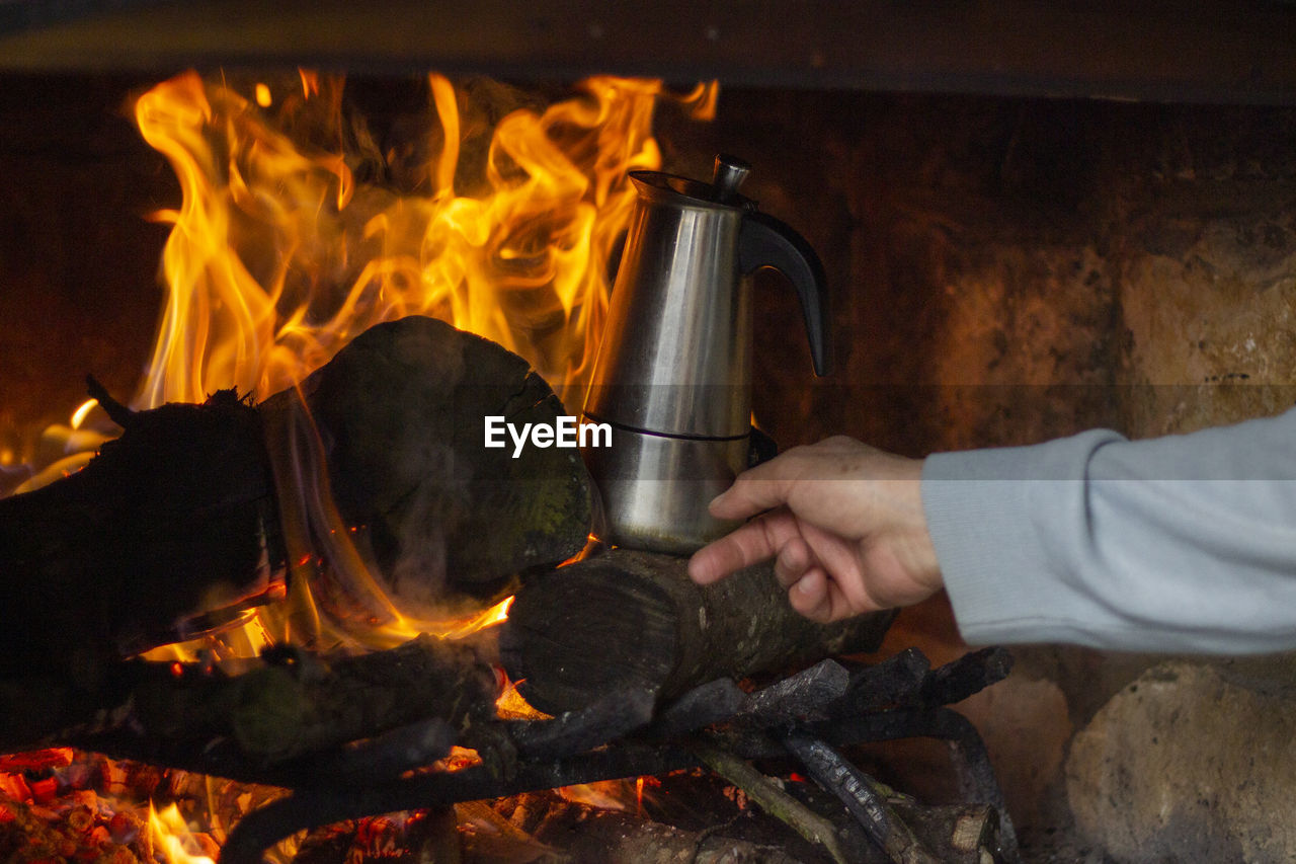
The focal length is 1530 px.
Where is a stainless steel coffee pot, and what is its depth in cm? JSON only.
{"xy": [684, 355], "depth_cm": 81.9}
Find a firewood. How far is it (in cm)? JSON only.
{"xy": [656, 631], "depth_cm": 75.8}
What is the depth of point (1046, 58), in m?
0.737
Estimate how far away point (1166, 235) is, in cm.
93.6
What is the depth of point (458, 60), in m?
0.664
